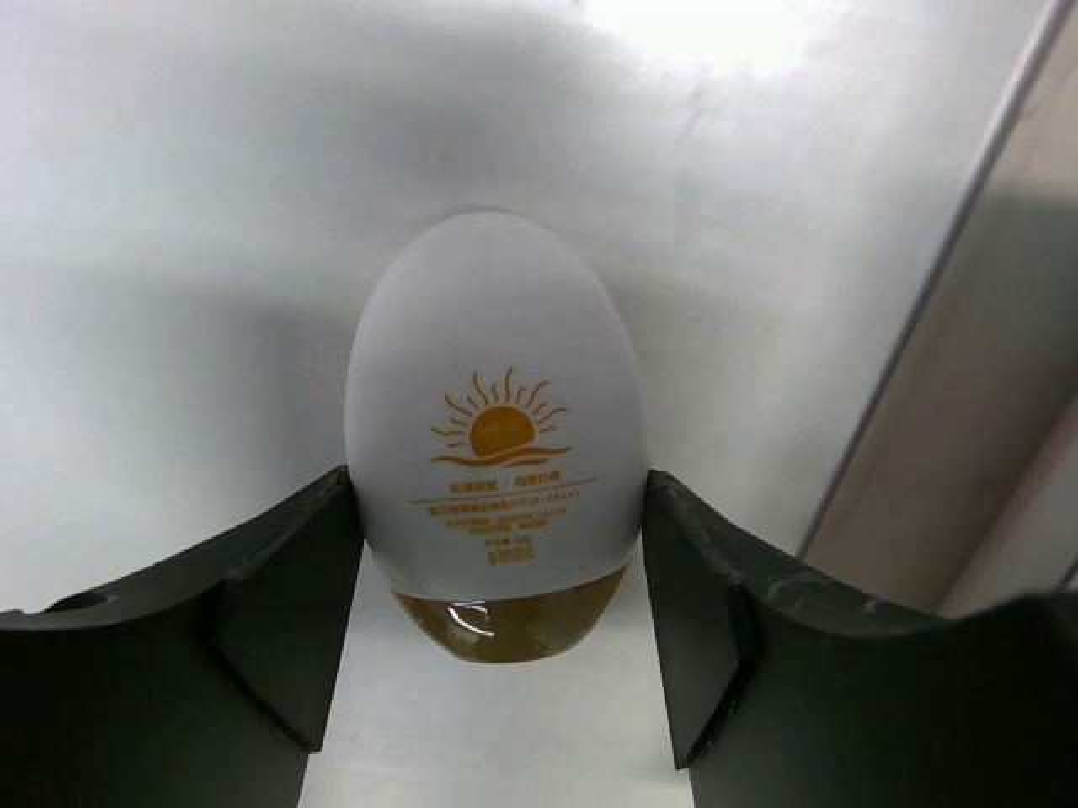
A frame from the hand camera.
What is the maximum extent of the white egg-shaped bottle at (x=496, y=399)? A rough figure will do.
90 mm
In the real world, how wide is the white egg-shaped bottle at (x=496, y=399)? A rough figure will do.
58 mm
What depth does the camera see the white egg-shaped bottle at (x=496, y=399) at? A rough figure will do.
121 mm
